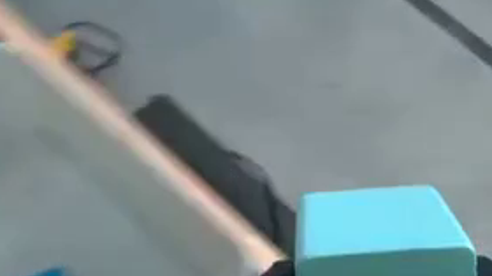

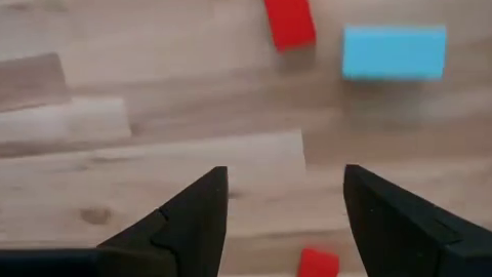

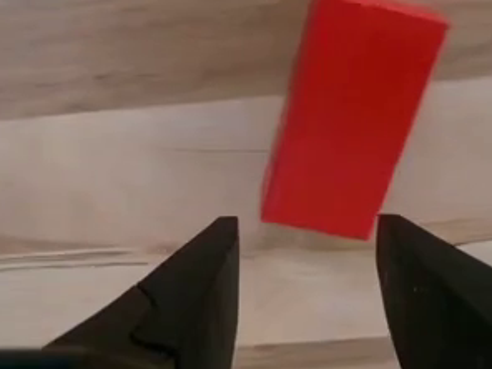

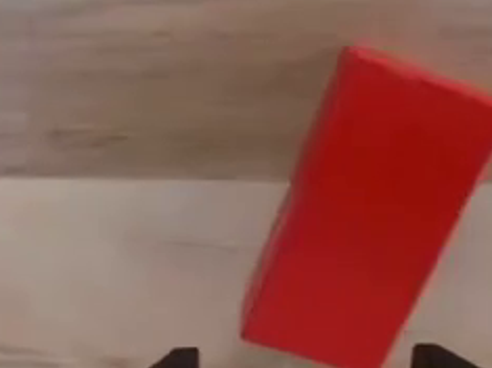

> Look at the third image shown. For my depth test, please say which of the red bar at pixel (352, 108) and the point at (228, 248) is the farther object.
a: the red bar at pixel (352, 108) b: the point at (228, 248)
a
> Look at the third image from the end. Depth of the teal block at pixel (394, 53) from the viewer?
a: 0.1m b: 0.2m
b
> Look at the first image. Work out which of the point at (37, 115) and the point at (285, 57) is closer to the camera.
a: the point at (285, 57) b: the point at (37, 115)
b
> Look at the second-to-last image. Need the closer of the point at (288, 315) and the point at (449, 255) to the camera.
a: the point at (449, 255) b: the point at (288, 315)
a
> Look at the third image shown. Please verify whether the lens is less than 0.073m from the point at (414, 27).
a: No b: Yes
a
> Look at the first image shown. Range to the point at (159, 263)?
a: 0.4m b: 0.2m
a
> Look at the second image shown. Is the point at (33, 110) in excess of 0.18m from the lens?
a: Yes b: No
a
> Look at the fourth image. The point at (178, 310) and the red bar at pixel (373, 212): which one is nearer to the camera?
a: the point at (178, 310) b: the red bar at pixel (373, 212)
b
